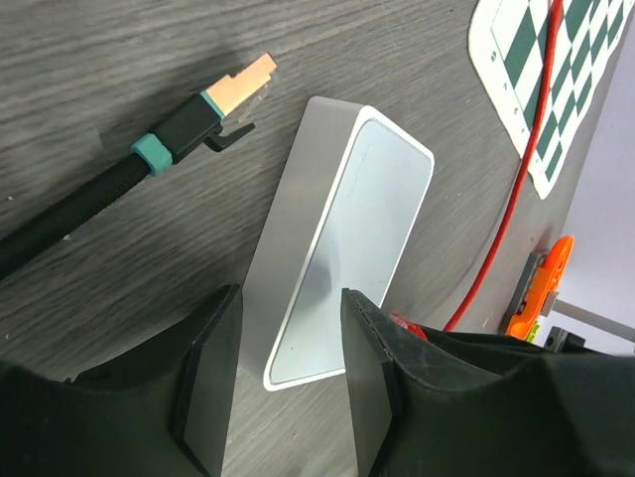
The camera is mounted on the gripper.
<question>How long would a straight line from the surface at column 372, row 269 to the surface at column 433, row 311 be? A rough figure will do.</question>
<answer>17 centimeters</answer>
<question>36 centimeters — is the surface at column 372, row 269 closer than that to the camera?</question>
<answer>Yes</answer>
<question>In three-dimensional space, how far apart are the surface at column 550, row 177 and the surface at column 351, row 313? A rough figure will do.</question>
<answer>44 centimeters</answer>
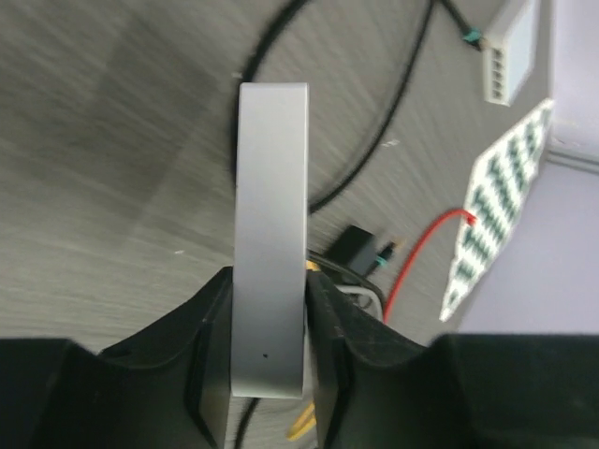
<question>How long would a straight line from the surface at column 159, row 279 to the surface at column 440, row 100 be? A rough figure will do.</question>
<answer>33 centimeters</answer>
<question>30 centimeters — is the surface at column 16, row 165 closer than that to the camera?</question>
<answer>Yes</answer>
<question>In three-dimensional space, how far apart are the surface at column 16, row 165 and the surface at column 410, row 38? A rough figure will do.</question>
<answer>29 centimeters</answer>
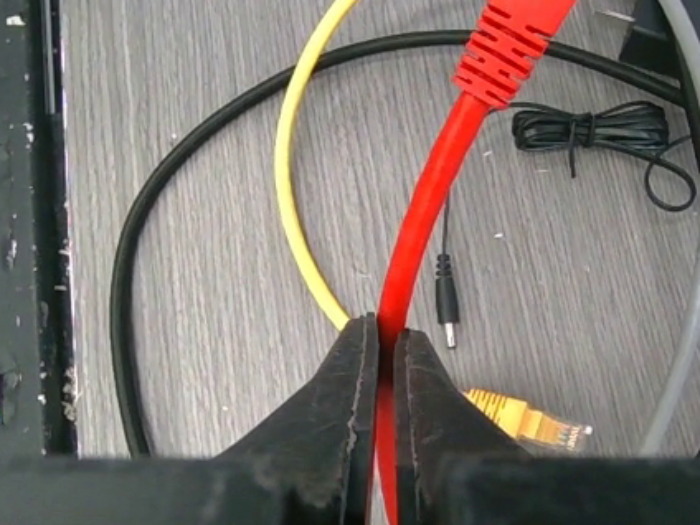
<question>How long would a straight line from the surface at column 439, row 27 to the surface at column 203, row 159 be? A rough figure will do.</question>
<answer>12 centimeters</answer>
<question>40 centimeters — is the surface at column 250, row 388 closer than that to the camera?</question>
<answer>Yes</answer>
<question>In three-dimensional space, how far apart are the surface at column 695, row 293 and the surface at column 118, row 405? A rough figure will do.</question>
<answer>21 centimeters</answer>
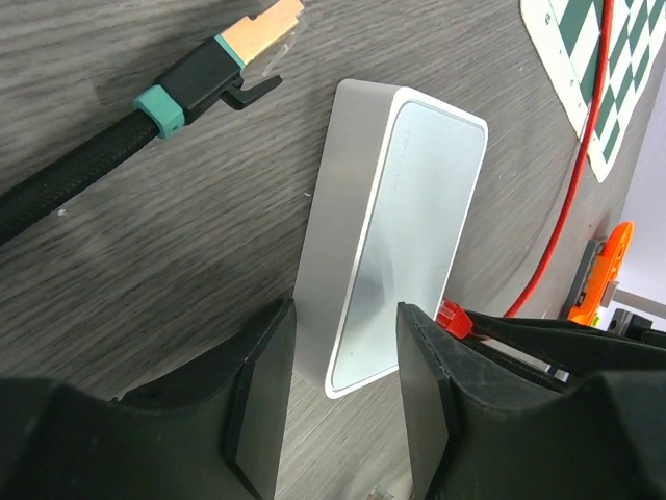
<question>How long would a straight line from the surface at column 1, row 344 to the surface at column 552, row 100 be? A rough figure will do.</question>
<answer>30 centimeters</answer>
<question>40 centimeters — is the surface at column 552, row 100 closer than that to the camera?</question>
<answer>Yes</answer>
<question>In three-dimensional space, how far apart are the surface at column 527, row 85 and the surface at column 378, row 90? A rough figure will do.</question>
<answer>15 centimeters</answer>
